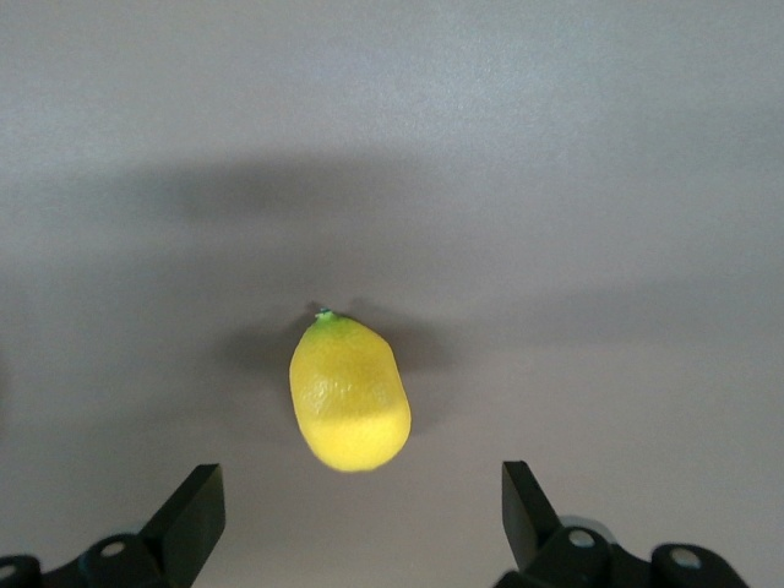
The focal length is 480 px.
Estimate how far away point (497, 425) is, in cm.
30.3
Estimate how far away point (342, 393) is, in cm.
23.3
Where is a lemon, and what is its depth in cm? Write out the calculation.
Pixel: (352, 410)
Edge pixels: (321, 312), (371, 470)
Apparent span = √((371 - 321)² + (470 - 312)²) = 166 px
Physical span ≈ 8.9 cm
Distance = focal length · physical span / apparent span = 480 · 8.9 / 166 = 25.7 cm
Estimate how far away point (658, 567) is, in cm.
9.5
